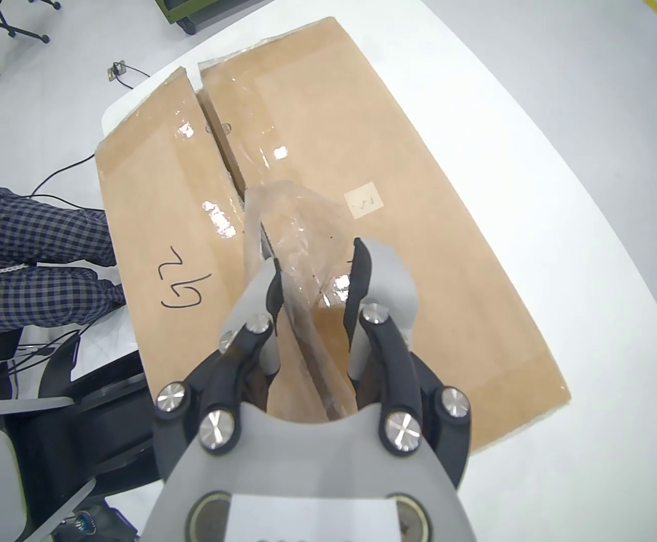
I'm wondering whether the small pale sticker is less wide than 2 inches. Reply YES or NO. YES
